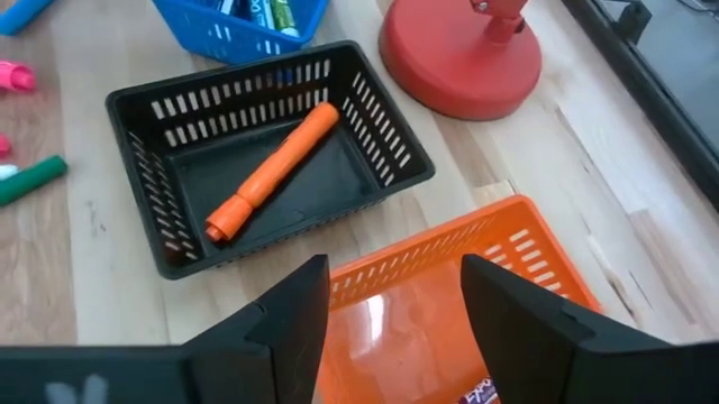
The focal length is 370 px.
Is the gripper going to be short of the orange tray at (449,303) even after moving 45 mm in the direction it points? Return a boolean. True
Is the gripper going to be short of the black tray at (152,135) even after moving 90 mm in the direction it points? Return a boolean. True
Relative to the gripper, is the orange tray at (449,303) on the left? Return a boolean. False
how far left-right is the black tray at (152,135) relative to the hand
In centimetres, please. 14.0 cm left, approximately.
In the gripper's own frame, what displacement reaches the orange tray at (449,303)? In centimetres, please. Shift 4.7 cm right, 8.9 cm down and 10.4 cm forward.
